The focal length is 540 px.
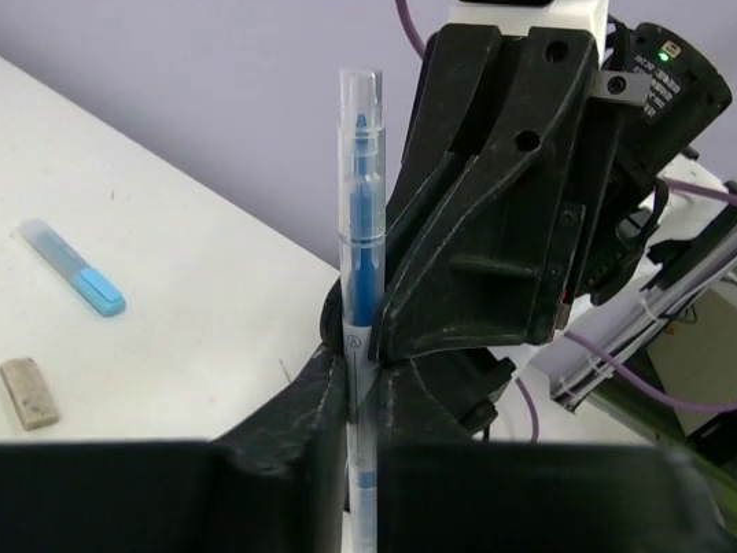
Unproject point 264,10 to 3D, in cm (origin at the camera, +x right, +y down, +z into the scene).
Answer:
(-12.1, -30.9, 63.9)

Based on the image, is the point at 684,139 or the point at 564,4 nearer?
the point at 564,4

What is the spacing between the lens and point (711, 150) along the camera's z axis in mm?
596

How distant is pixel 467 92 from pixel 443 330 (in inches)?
2.98

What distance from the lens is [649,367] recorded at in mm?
3420

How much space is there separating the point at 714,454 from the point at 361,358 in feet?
11.881

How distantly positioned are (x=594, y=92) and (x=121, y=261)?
1.556ft

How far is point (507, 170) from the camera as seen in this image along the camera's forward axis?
151 mm

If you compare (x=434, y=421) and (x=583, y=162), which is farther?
(x=583, y=162)

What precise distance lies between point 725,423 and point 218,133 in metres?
3.296

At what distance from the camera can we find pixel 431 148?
0.536 feet

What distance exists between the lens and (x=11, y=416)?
36.6 cm

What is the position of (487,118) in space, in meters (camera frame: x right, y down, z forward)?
(0.038, -0.051, 0.173)

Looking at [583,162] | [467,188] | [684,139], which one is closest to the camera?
[467,188]

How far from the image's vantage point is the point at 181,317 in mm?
517

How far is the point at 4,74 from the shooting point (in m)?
0.659

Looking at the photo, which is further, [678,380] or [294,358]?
[678,380]

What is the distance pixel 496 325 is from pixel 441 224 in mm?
47

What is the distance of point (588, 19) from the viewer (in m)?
0.180

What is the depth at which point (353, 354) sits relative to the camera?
0.127 meters

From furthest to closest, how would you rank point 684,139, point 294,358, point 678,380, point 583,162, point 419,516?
point 678,380
point 294,358
point 684,139
point 583,162
point 419,516

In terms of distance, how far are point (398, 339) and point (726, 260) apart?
0.651m

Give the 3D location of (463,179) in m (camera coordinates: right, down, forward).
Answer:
(0.026, -0.027, 0.151)
